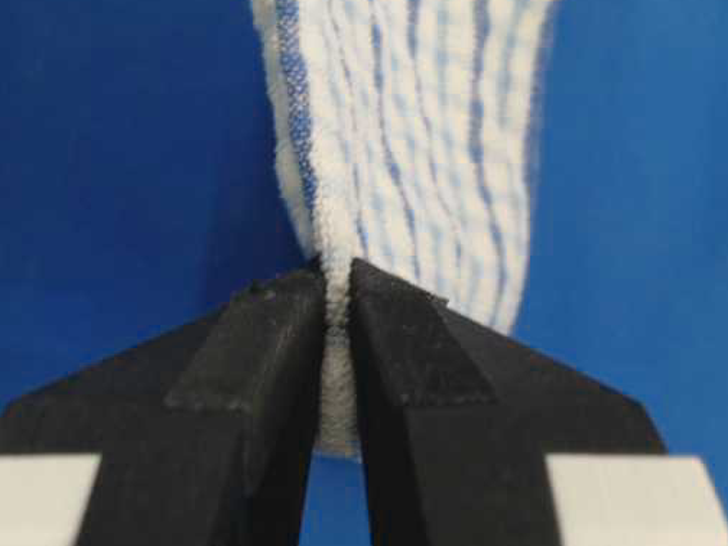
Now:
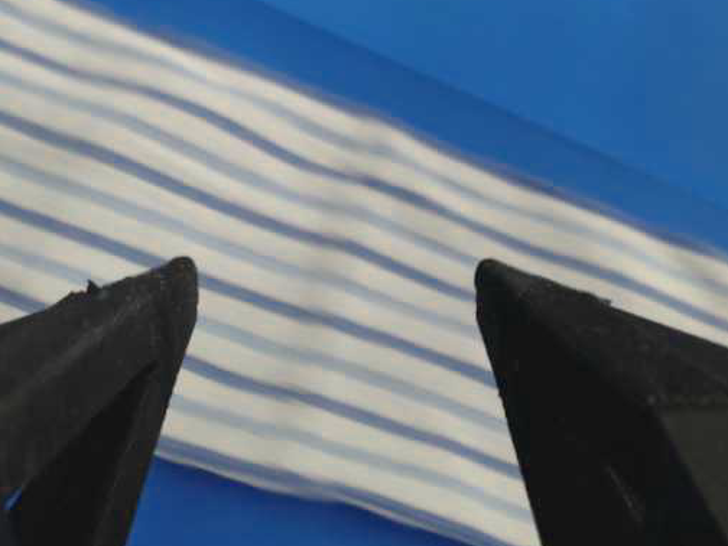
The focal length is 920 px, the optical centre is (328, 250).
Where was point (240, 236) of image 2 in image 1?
out of view
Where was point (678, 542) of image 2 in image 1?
on the gripper
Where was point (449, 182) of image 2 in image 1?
out of view
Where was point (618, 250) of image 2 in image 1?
out of view
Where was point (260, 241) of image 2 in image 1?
out of view
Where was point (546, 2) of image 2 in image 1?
out of view
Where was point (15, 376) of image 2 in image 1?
on the gripper
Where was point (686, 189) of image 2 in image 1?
out of view
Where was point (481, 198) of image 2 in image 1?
out of view
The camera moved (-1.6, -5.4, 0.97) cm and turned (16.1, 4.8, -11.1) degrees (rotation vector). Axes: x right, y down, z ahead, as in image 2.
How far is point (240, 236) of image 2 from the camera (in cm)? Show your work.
Match in image 1: out of view, so can't triangulate
Estimated depth ≈ 30.6 cm
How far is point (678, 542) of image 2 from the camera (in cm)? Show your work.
Match in image 1: it moves with the camera, so can't triangulate
Estimated depth ≈ 8.7 cm
